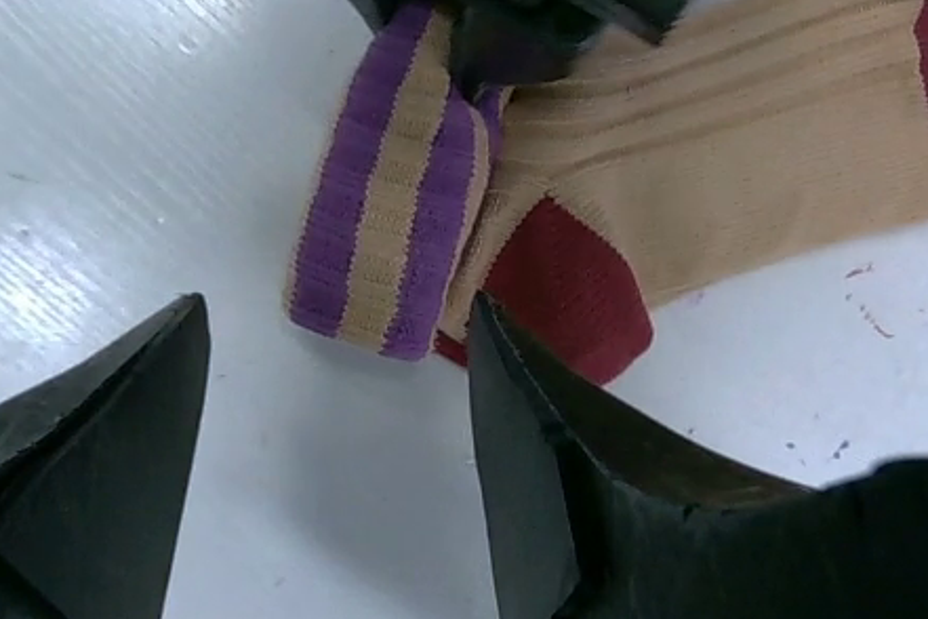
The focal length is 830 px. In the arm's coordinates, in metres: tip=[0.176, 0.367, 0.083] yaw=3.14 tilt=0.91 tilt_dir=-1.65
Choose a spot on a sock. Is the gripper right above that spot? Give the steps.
Sock: at (817, 112)
Going straight down, the gripper lands at: (326, 304)
Gap right in the image: about 0.141 m
Gap up in the image: about 0.051 m
Image right, in the arm's axes = (cos(yaw), sin(yaw)) = (cos(3.14), sin(3.14)) = (-1.000, 0.002)
Image up, in the arm's axes = (-sin(yaw), cos(yaw)) = (-0.002, -1.000)
Move = gap right * image right + gap up * image up = 0.141 * (-1.000, 0.002) + 0.051 * (-0.002, -1.000) = (-0.141, -0.051) m
Goal = tip + move = (0.176, 0.367) + (-0.141, -0.051) = (0.035, 0.316) m
Distance to move = sqrt((-0.141)^2 + (-0.051)^2) = 0.150 m
Lined up (within 0.02 m)? 0.150 >= 0.02, so no
